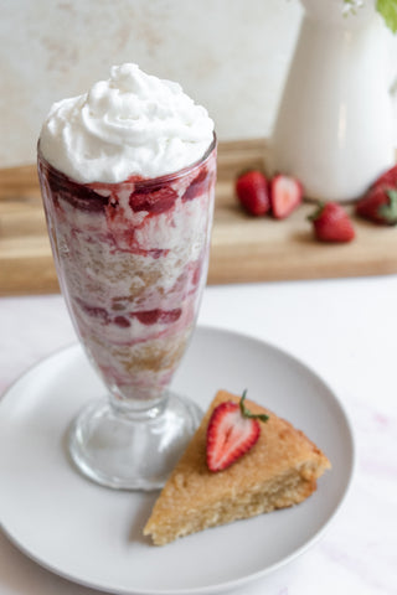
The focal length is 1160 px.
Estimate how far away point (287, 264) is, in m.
0.766
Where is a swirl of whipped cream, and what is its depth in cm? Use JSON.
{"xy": [125, 129], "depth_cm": 50.3}
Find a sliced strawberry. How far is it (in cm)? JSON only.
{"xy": [231, 433], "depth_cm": 58.7}
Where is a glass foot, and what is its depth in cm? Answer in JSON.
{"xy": [132, 443], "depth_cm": 63.2}
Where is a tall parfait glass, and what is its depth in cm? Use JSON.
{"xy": [133, 310], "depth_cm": 55.5}
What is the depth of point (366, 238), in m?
0.796
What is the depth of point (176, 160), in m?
0.510
